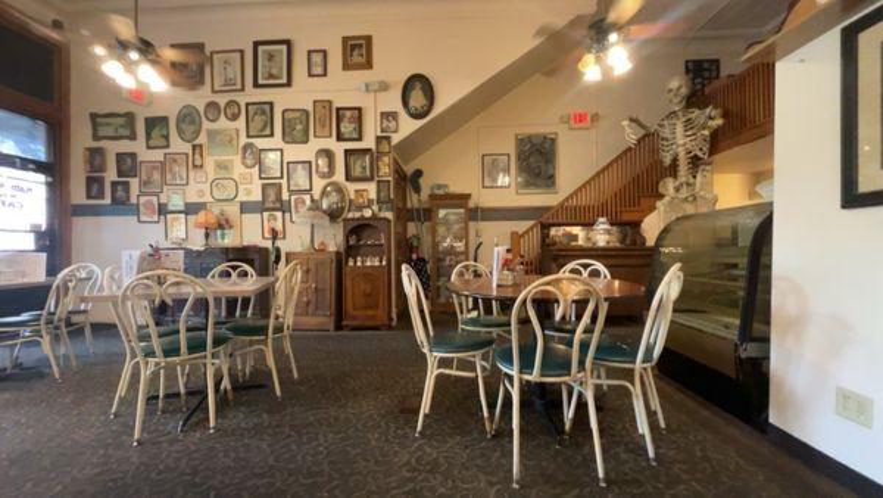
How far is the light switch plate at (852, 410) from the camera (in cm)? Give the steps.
Edge pixels: (835, 399), (873, 414)
Physical size ≈ 18.9 cm
Size in pixels = sqrt((873 - 835)^2 + (414 - 399)^2) = 41 px
Focal length ≈ 380 px
Depth = focal length * physical size / size in pixels = 380 * 18.9 / 41 = 175.2 cm
